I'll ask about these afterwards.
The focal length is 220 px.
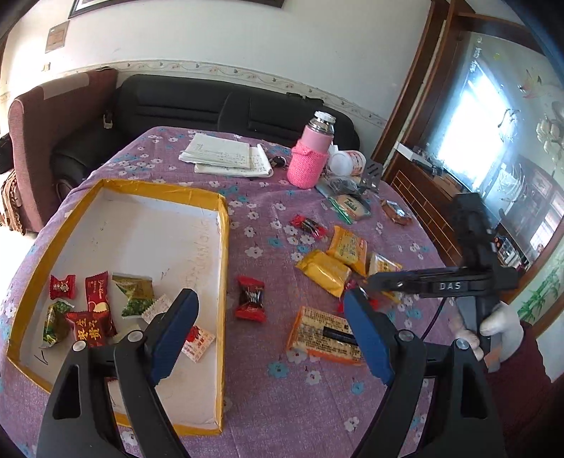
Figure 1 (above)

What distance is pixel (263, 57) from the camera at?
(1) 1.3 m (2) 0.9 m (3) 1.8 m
1

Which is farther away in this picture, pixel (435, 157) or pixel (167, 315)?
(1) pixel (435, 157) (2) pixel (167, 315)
1

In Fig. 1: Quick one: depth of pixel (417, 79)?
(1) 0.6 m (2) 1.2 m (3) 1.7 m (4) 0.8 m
2

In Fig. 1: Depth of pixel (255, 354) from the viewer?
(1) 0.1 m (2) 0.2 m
2

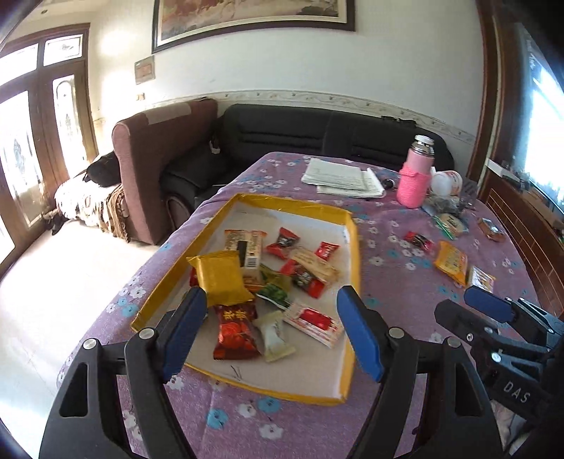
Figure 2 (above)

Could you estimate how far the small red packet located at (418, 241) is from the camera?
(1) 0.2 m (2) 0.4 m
2

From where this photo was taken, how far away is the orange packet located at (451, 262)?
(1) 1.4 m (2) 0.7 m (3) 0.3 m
3

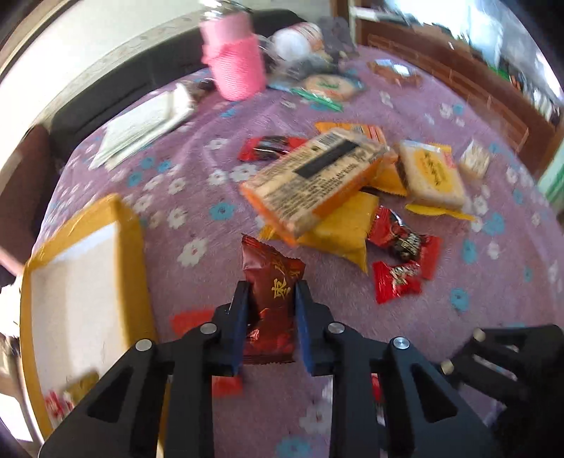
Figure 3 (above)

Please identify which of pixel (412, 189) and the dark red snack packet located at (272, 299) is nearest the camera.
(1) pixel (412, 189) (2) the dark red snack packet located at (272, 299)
2

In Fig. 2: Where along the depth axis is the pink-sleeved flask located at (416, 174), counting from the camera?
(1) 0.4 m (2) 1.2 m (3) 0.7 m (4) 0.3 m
1

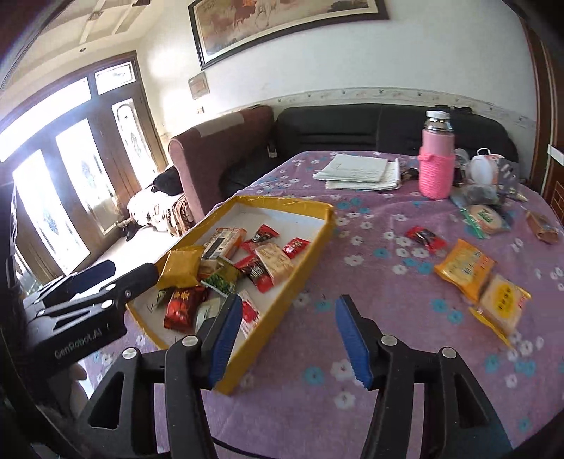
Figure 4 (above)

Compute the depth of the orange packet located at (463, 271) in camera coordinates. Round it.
0.2 m.

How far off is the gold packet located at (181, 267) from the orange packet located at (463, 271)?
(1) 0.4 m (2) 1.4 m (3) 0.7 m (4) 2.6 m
1

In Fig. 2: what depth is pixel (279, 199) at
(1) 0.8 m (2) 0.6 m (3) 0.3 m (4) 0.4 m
4

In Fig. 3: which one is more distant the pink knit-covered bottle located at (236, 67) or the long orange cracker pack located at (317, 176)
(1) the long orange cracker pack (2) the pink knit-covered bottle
2

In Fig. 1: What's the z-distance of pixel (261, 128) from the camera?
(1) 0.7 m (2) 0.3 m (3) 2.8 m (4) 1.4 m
4

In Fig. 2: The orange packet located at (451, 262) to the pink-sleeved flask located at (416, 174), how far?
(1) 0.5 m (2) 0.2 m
2

